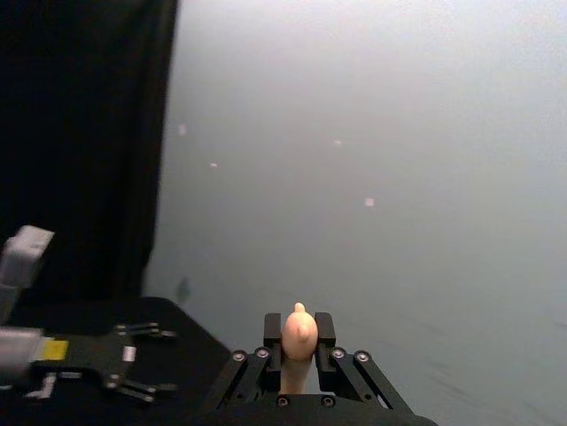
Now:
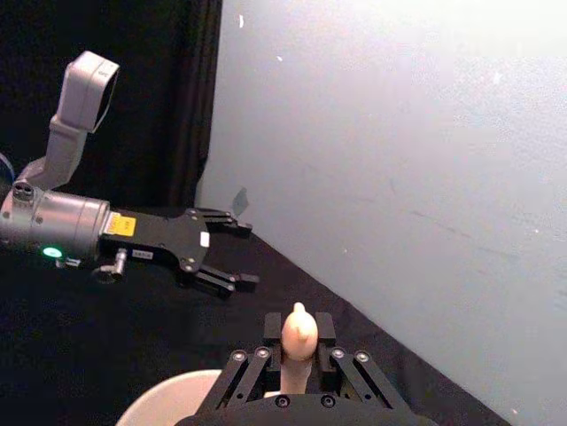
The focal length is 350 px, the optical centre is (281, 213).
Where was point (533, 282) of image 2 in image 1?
[409, 365]
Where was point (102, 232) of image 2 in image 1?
[33, 359]
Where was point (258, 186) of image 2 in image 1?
[197, 277]
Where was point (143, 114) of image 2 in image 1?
[90, 212]
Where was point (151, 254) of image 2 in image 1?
[78, 374]
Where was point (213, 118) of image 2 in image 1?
[157, 211]
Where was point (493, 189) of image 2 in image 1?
[374, 287]
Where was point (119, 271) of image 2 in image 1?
[47, 395]
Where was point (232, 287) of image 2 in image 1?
[150, 398]
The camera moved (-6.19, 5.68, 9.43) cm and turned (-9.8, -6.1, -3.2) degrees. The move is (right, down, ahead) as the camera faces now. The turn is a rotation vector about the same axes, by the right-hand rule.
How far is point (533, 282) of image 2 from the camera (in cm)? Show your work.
Same point in image 1: (409, 365)
Lens distortion: small
Corrected for the turn = (409, 365) rotated by (9.8, 6.1, 3.2) degrees = (437, 311)
Shift in x = 437 - 533 = -96 px
Pixels from centre = 437 - 281 = 156 px
Depth = (focal length * move right - pixels from centre * move ahead) / shift = (350 * (-6.19) - 156 * 9.43) / (-96) = (-2166.5 - 1471.08) / (-96) = -3637.58 / (-96) = 37.9 cm
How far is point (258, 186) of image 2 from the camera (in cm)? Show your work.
Same point in image 1: (197, 277)
Lens distortion: small
Corrected for the turn = (197, 277) rotated by (9.8, 6.1, 3.2) degrees = (235, 212)
Shift in y = 212 - 186 = 26 px
Pixels from centre = 212 - 213 = -1 px
Depth = (focal length * move down - pixels from centre * move ahead) / shift = (350 * 5.68 - (-1) * 9.43) / 26 = (1988 - (-9.43)) / 26 = 1997.43 / 26 = 76.8 cm
